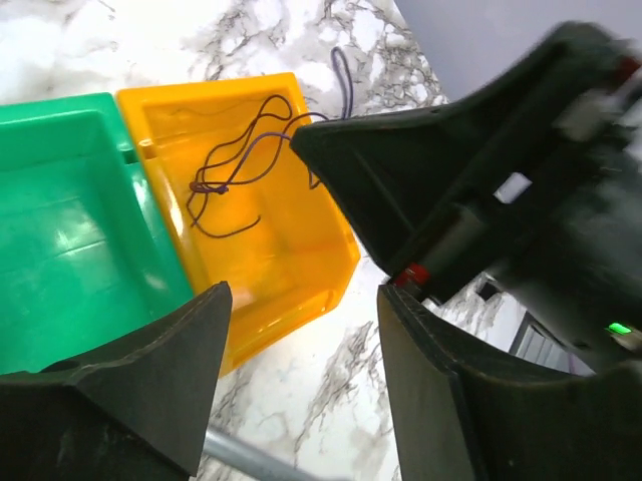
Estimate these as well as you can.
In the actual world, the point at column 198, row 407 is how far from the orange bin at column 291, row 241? 23 centimeters or so.
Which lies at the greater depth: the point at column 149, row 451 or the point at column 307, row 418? The point at column 307, row 418, by depth.
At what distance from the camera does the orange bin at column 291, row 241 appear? I'd estimate 33 centimeters.
